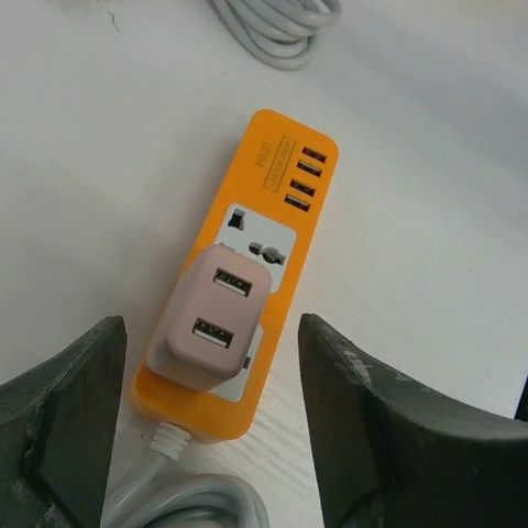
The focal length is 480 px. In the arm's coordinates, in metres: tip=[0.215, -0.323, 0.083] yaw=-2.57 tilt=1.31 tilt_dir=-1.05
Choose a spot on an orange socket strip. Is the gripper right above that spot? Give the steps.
Orange socket strip: at (275, 154)
Where the gripper would land: (212, 325)
Gap right in the picture: about 0.038 m
Gap up in the picture: about 0.100 m
Picture right, in the arm's axes = (cos(yaw), sin(yaw)) = (cos(-2.57), sin(-2.57)) = (-0.841, -0.541)
Picture up, in the arm's axes = (-sin(yaw), cos(yaw)) = (0.541, -0.841)
Move = gap right * picture right + gap up * picture up = 0.038 * (-0.841, -0.541) + 0.100 * (0.541, -0.841) = (0.022, -0.105) m
Target = tip + move = (0.215, -0.323) + (0.022, -0.105) = (0.237, -0.428) m
Distance to move = sqrt(0.022^2 + (-0.105)^2) = 0.107 m
Lined up (within 0.02 m)? 0.107 >= 0.02, so no
